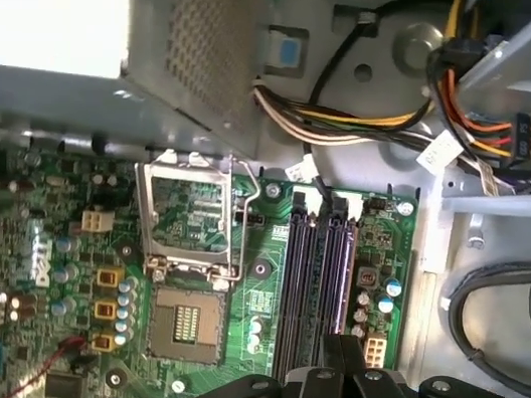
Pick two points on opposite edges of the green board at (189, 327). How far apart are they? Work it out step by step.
Physical span ~ 13.7 cm
Endpoints: (35, 308), (274, 338)
Span in pixels = sqrt((274 - 35)**2 + (338 - 308)**2) = 241 px
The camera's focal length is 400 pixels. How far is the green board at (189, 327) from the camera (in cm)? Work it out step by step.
Distance = focal length * physical span / span in pixels = 400 * 13.7 / 241 = 22.7 cm
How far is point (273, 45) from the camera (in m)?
0.216
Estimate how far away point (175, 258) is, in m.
0.213
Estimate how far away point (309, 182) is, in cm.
21.5
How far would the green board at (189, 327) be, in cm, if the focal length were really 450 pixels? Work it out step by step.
Distance = focal length * physical span / span in pixels = 450 * 13.7 / 241 = 25.6 cm
